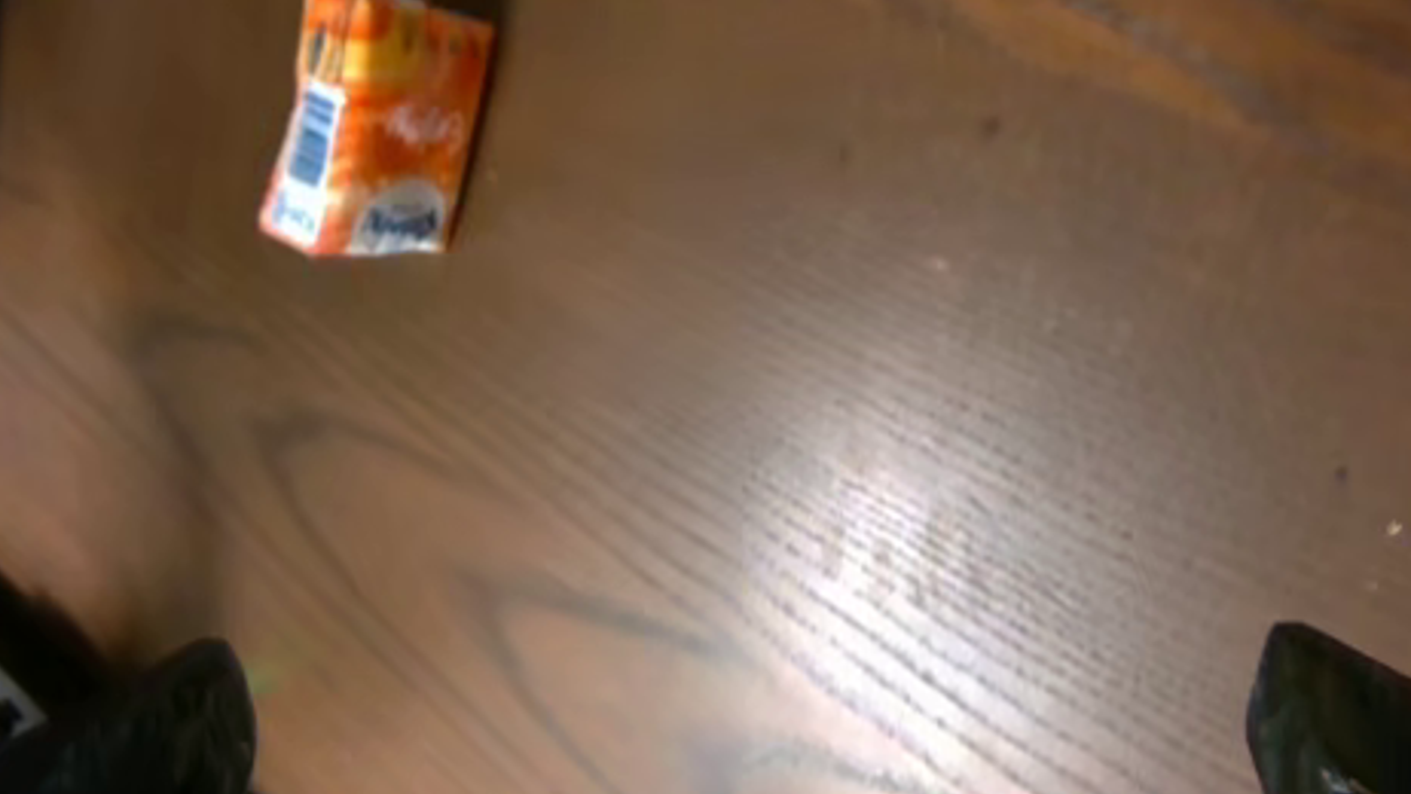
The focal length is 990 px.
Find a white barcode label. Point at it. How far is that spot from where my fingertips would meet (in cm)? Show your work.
Where the fingertips would meet: at (731, 723), depth ≈ 9.5 cm
White barcode label: at (319, 117), depth ≈ 26.6 cm
Ahead = object depth - fingertip depth = 26.6 - 9.5 = 17.1 cm
Right of the fingertips ≈ -11.2 cm
Down from the fingertips ≈ -10.0 cm
Distance = √(ahead² + right² + down²) = √(17.1² + (-11.2)² + (-10.0)²) = 22.8 cm
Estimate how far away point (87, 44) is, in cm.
39.7
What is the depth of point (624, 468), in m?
0.299
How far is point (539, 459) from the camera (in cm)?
31.4
